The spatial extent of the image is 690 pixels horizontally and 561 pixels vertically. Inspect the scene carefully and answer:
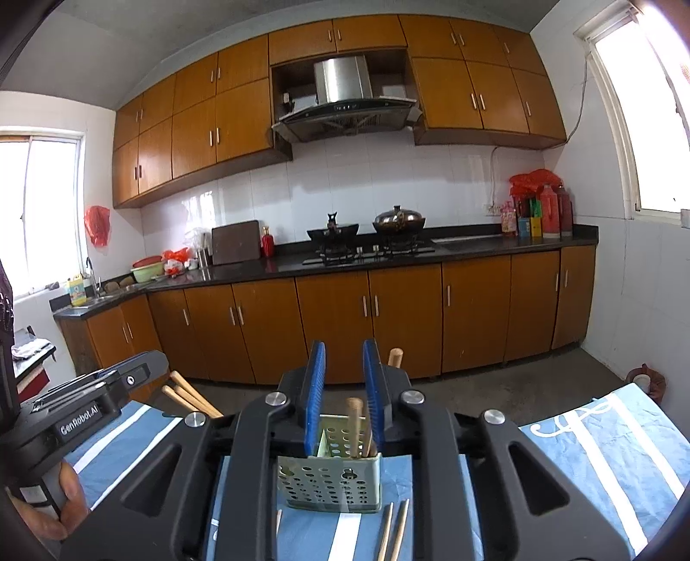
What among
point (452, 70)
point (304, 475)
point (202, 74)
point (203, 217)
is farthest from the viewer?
point (203, 217)

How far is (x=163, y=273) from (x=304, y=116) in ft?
5.550

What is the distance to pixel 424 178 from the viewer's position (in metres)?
1.756

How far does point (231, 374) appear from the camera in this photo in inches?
62.88

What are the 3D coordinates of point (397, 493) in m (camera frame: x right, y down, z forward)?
(0.075, 0.301, 0.284)

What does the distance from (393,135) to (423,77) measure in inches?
20.48

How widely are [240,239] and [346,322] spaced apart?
108.7 cm

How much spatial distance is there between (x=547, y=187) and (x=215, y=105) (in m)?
2.341

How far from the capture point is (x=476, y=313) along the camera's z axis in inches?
53.11

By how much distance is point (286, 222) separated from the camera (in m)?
1.918

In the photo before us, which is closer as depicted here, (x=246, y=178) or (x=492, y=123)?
(x=492, y=123)

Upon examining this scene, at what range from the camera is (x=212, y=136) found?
4.755ft

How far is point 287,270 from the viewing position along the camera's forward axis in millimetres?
1422

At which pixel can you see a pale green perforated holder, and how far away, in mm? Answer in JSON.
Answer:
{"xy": [329, 480], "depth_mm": 242}

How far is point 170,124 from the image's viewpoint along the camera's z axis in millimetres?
1443

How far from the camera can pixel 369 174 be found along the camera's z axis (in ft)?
5.864

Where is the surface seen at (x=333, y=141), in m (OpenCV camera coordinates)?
(-0.085, -1.011, 1.760)

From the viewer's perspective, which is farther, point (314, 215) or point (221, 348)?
point (314, 215)
